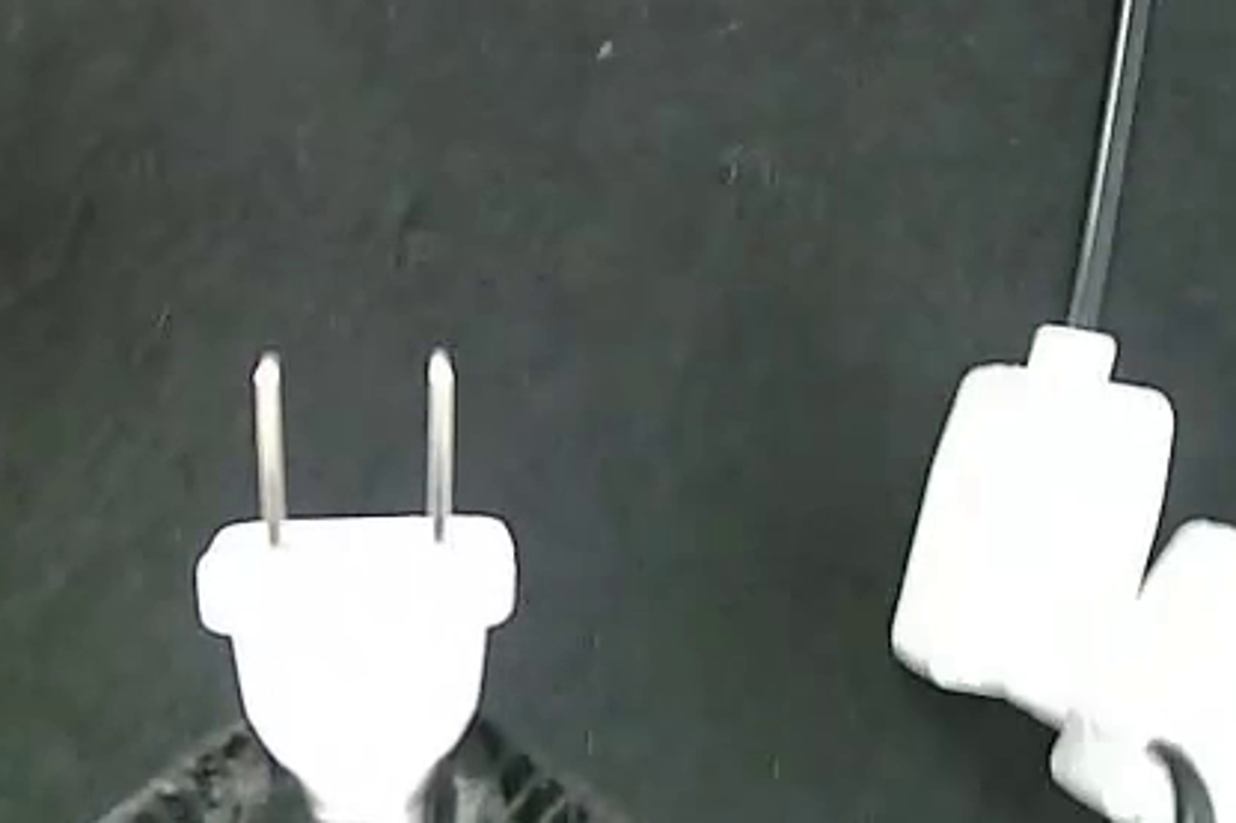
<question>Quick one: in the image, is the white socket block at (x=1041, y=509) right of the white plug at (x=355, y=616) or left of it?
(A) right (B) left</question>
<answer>(A)</answer>
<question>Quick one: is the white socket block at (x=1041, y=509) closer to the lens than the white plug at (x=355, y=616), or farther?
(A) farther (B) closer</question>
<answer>(A)</answer>
